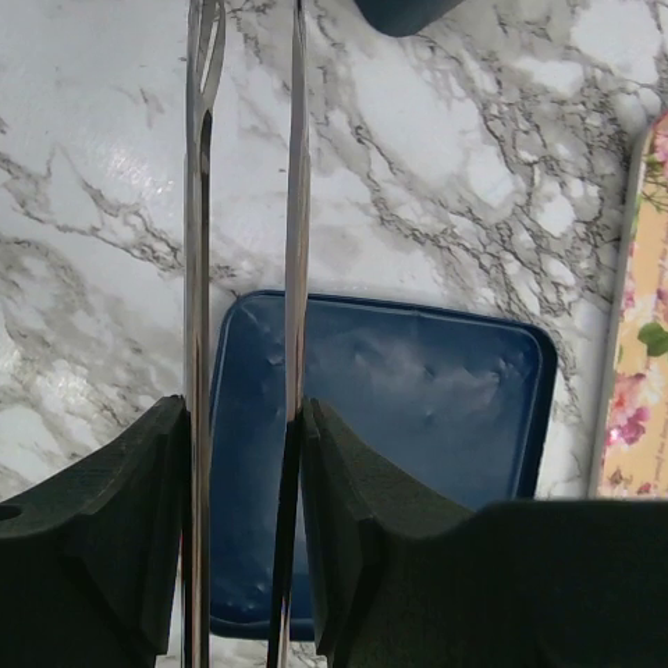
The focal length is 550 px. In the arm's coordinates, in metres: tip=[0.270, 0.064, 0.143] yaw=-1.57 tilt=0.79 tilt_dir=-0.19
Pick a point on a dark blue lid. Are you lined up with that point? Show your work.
Dark blue lid: at (402, 404)
Where the gripper would land, going straight down: (209, 352)
Gap right in the picture ≈ 0.104 m
Gap up in the picture ≈ -0.032 m
Picture right, in the arm's axes = (cos(yaw), sin(yaw)) = (cos(-1.57), sin(-1.57)) = (0.001, -1.000)
Picture up, in the arm's axes = (-sin(yaw), cos(yaw)) = (1.000, 0.001)
Move = gap right × picture right + gap up × picture up = 0.104 × (0.001, -1.000) + (-0.032) × (1.000, 0.001) = (-0.032, -0.104) m
Goal = tip + move = (0.270, 0.064) + (-0.032, -0.104) = (0.238, -0.040) m
Distance to move = √((-0.032)² + (-0.104)²) = 0.109 m
Lined up (within 0.02 m)? 0.109 ≥ 0.02, so no
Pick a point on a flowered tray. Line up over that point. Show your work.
Flowered tray: at (667, 306)
Where the gripper would land, going straight down: (209, 352)
Gap right in the picture ≈ 0.264 m
Gap up in the picture ≈ 0.020 m
Picture right, in the arm's axes = (cos(yaw), sin(yaw)) = (cos(-1.57), sin(-1.57)) = (0.001, -1.000)
Picture up, in the arm's axes = (-sin(yaw), cos(yaw)) = (1.000, 0.001)
Move = gap right × picture right + gap up × picture up = 0.264 × (0.001, -1.000) + 0.020 × (1.000, 0.001) = (0.020, -0.264) m
Goal = tip + move = (0.270, 0.064) + (0.020, -0.264) = (0.290, -0.200) m
Distance to move = √(0.020² + (-0.264)²) = 0.265 m
Lined up before the move (within 0.02 m)? 0.265 ≥ 0.02, so no
